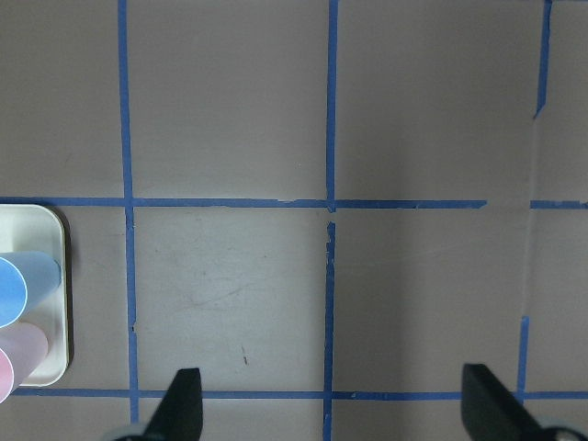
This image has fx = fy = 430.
By my estimate, the point at 113,350 is 0.524 meters from the camera.
The distance of the point at 122,210 from the point at 148,290 is about 0.101 meters.
Measured point to point, the point at 534,103 and the point at 10,226 are 0.632 meters apart.
A string stretched from the point at 389,155 to the point at 113,350 would measure 0.410 meters.
